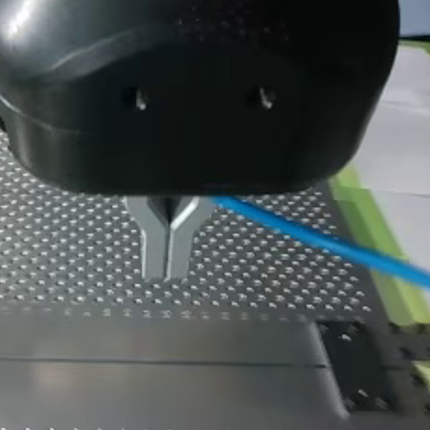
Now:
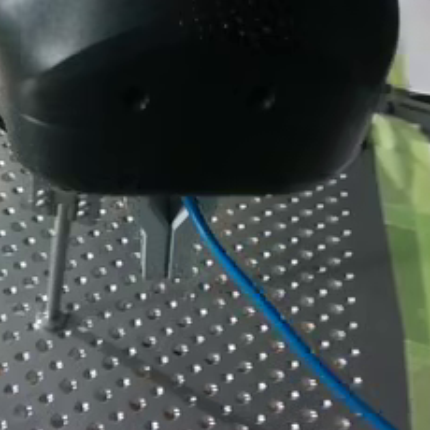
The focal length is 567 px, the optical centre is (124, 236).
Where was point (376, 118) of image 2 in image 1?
[425, 372]
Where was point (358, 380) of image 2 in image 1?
out of view
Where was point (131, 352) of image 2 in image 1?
out of view
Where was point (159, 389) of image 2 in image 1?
out of view
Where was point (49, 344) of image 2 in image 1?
out of view
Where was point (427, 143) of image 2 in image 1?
out of view
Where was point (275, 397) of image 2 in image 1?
out of view
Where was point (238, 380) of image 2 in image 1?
out of view
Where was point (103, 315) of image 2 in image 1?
out of view
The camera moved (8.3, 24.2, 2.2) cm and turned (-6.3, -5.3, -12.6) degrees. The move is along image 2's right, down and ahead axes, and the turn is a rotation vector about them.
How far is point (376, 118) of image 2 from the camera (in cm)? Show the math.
Same point in image 1: (425, 372)
Lens distortion: small
Without the rotation = (425, 372) rotated by (6.3, 5.3, 12.6) degrees = (454, 382)
Parallax in y = 382 - 118 = 264 px
Pixels from centre = 382 - 236 = 146 px
Depth = (focal length * move down - pixels from centre * move ahead) / parallax = (567 * 24.2 - 146 * 2.2) / 264 = (13721.4 - 321.2) / 264 = 13400.2 / 264 = 50.8 cm
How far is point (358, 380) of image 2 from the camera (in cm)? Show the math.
Same point in image 1: out of view, so can't triangulate
Depth by eye ~ 35.2 cm
